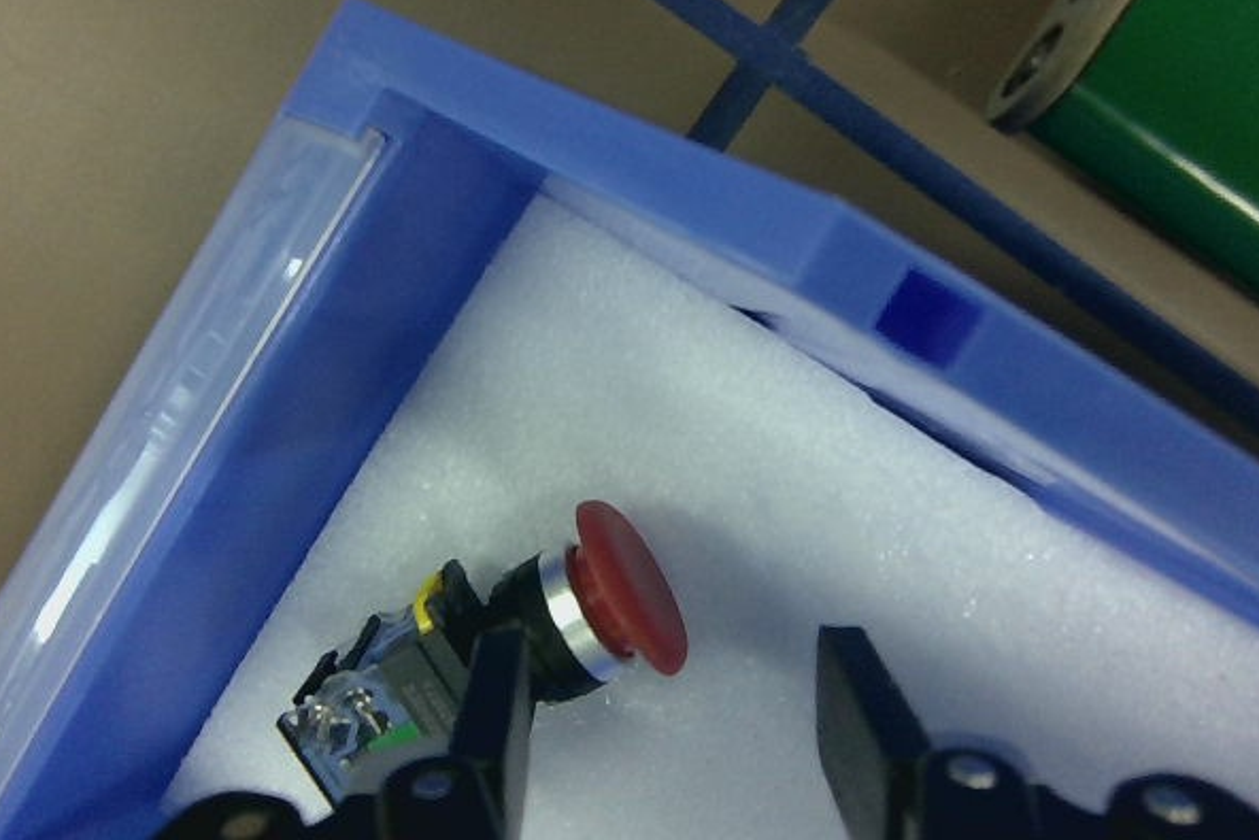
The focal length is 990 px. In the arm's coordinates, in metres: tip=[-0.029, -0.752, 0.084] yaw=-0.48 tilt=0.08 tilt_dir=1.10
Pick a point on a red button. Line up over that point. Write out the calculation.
Red button: at (558, 626)
Where the gripper would land: (658, 626)
Offset right in the picture ≈ -0.020 m
Offset up in the picture ≈ 0.002 m
Picture right, in the arm's axes = (cos(yaw), sin(yaw)) = (cos(-0.48), sin(-0.48)) = (0.887, -0.462)
Picture up, in the arm's axes = (-sin(yaw), cos(yaw)) = (0.462, 0.887)
Move = offset right × picture right + offset up × picture up = -0.020 × (0.887, -0.462) + 0.002 × (0.462, 0.887) = (-0.017, 0.011) m
Goal = tip + move = (-0.029, -0.752) + (-0.017, 0.011) = (-0.046, -0.741) m
Distance to move = √((-0.017)² + 0.011²) = 0.02025 m
Already lined up (within 0.02 m)? 0.02025 ≥ 0.02, so no
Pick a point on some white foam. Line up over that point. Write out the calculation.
White foam: at (800, 458)
Where the gripper would land: (658, 626)
Offset right in the picture ≈ 0.034 m
Offset up in the picture ≈ 0.027 m
Picture right, in the arm's axes = (cos(yaw), sin(yaw)) = (cos(-0.48), sin(-0.48)) = (0.887, -0.462)
Picture up, in the arm's axes = (-sin(yaw), cos(yaw)) = (0.462, 0.887)
Move = offset right × picture right + offset up × picture up = 0.034 × (0.887, -0.462) + 0.027 × (0.462, 0.887) = (0.043, 0.008) m
Goal = tip + move = (-0.029, -0.752) + (0.043, 0.008) = (0.014, -0.744) m
Distance to move = √(0.043² + 0.008²) = 0.044 m
Already lined up (within 0.02 m)? 0.044 ≥ 0.02, so no
